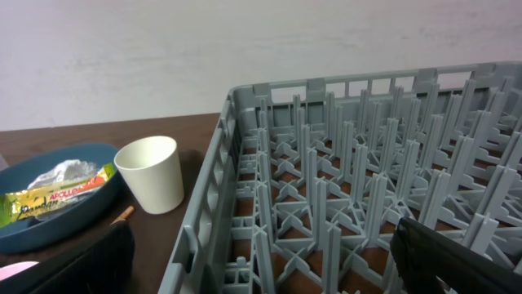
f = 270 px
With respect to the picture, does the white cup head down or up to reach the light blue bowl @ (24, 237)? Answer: Down.
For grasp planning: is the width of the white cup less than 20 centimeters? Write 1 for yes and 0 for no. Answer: 1
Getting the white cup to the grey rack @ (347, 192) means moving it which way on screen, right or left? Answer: Right.
